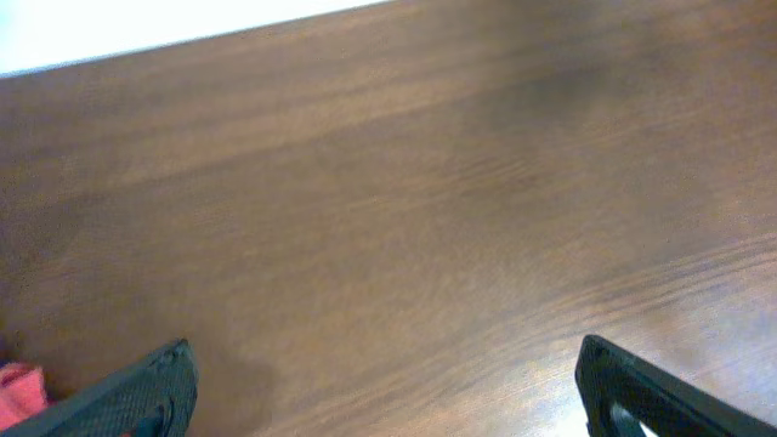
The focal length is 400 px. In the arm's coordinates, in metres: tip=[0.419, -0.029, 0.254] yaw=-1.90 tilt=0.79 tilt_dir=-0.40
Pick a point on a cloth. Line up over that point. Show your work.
Cloth: pixel (22, 392)
Where the gripper would land: (366, 355)
Gap right in the image ~ -0.223 m
Gap up in the image ~ -0.025 m
Image right, in the arm's axes = (cos(yaw), sin(yaw)) = (cos(-1.90), sin(-1.90)) = (-0.323, -0.946)
Image up, in the arm's axes = (-sin(yaw), cos(yaw)) = (0.946, -0.323)
Move = gap right * image right + gap up * image up = -0.223 * (-0.323, -0.946) + (-0.025) * (0.946, -0.323) = (0.048, 0.219) m
New position = tip + move = (0.419, -0.029) + (0.048, 0.219) = (0.467, 0.190) m
Distance to move = sqrt(0.048**2 + 0.219**2) = 0.224 m
Lined up before the move (within 0.02 m)? 0.224 >= 0.02, so no
